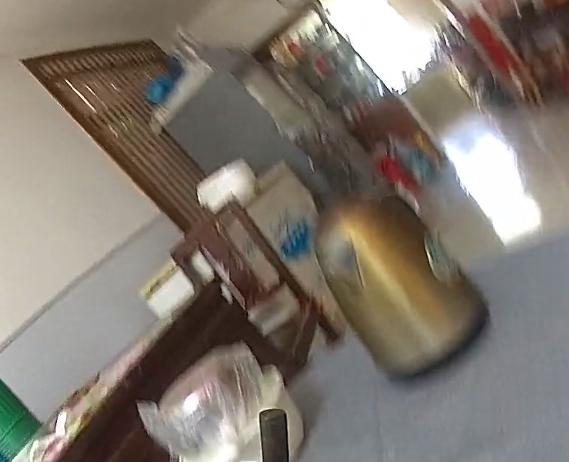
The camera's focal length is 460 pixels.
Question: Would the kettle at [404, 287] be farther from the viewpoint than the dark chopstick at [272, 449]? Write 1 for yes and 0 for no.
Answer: 1

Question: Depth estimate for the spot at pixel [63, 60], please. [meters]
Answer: 2.798 meters or so.

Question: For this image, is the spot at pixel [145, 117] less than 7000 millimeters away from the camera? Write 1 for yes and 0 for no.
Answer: 1

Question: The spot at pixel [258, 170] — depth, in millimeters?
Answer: Maybe 2999 millimeters.

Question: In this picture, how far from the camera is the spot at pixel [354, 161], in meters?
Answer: Somewhere near 3.644 meters.

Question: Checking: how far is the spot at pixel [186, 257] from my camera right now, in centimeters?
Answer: About 179.5 centimeters.

